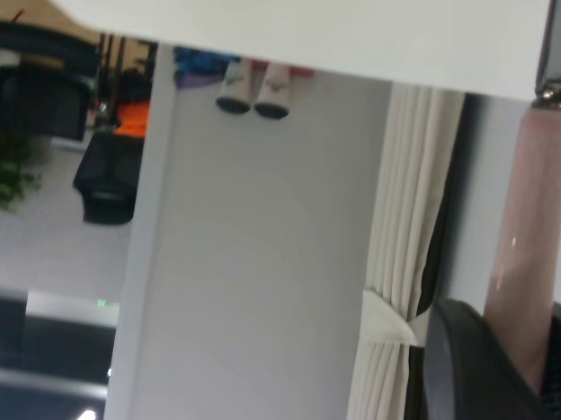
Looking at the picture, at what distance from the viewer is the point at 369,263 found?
1.311 m

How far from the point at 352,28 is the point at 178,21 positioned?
0.169 meters

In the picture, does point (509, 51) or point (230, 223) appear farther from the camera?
point (230, 223)

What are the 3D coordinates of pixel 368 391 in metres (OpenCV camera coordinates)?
(0.192, 0.400, 1.209)

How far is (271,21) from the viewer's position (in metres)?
0.481

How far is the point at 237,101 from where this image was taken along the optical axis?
143.7cm

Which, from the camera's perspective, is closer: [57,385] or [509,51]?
[509,51]

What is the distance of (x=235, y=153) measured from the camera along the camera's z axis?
4.842 feet

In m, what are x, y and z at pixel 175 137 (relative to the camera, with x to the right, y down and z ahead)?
(-0.281, -0.194, 1.484)

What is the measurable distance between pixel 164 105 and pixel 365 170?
566mm

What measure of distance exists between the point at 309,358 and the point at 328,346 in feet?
0.187

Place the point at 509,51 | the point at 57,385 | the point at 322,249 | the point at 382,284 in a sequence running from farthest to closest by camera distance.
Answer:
the point at 57,385 > the point at 322,249 > the point at 382,284 > the point at 509,51

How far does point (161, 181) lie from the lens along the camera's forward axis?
4.828 ft

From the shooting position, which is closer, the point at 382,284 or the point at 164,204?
the point at 382,284

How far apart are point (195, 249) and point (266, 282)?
206 mm

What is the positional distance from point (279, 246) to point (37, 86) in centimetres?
229.9

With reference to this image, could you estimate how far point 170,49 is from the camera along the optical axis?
1.479 m

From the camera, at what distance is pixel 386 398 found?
1.149 m

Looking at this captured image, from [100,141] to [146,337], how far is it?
2.290m

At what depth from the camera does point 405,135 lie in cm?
123.7

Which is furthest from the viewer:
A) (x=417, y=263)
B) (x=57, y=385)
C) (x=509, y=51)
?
(x=57, y=385)

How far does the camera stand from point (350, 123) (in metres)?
1.475

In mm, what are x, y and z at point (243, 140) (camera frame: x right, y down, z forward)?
(-100, -187, 1479)
